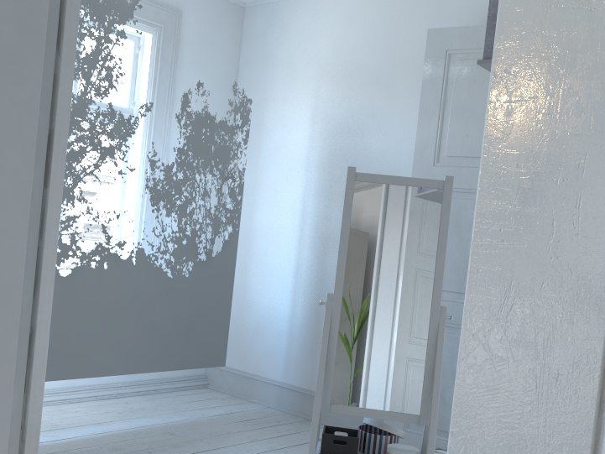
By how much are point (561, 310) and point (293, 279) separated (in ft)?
14.1

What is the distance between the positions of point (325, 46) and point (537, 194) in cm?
439

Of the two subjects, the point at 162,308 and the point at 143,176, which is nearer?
the point at 162,308

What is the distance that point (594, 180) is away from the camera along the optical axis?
59 centimetres

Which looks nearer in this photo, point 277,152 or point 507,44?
point 507,44

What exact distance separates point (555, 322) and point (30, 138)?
140 cm

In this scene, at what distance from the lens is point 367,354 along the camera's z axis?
339 cm

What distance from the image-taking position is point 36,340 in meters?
1.74

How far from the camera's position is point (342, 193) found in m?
4.67

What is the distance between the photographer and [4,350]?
1.68 metres

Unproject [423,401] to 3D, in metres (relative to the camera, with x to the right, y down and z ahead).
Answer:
(0.55, 0.79, 3.34)

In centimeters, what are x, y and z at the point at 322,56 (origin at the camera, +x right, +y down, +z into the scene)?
(13, -110, 487)

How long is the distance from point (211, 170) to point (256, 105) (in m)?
0.89

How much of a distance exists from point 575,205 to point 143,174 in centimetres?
436

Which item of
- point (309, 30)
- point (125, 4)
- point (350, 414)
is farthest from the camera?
point (309, 30)

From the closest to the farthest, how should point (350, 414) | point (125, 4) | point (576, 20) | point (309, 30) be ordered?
point (576, 20) < point (350, 414) < point (125, 4) < point (309, 30)

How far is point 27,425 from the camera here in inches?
68.2

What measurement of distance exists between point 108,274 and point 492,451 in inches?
141

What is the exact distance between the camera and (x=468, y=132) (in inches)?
157

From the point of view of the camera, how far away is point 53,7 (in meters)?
1.73

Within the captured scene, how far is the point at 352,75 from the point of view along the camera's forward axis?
4.70m

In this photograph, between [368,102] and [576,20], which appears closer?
[576,20]

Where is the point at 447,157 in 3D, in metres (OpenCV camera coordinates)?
(0.78, -0.37, 4.04)
